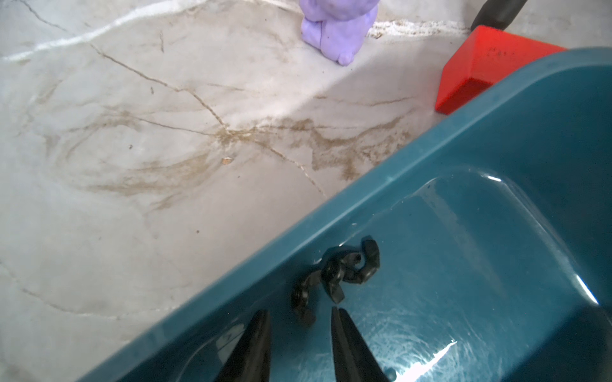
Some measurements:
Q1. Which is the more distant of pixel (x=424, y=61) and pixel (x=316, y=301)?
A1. pixel (x=424, y=61)

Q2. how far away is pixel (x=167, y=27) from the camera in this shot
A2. 13.5 cm

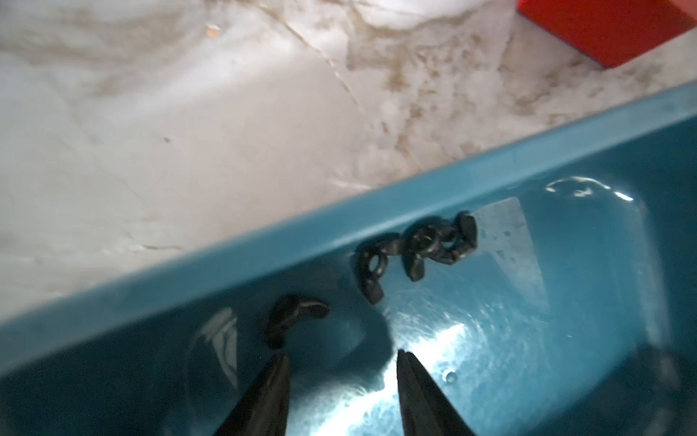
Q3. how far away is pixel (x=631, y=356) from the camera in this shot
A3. 11.8 cm

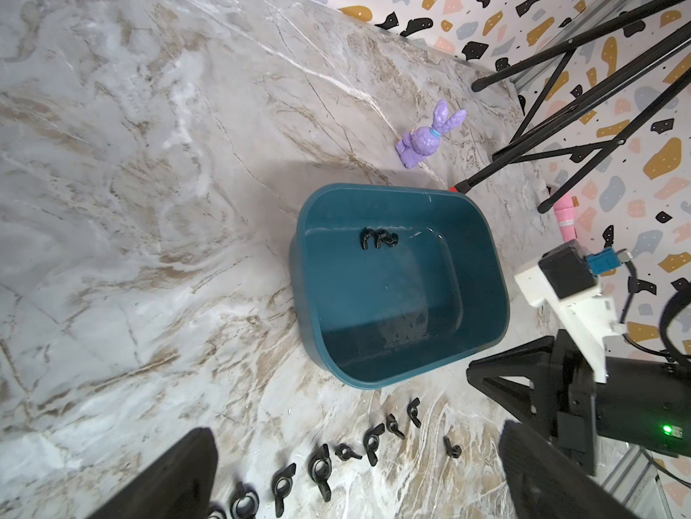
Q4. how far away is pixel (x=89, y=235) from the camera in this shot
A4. 22.5 cm

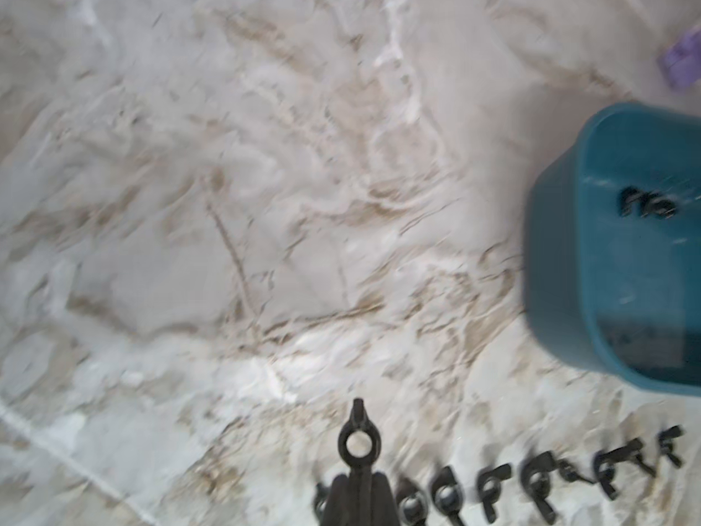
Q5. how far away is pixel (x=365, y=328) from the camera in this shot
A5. 23.6 cm

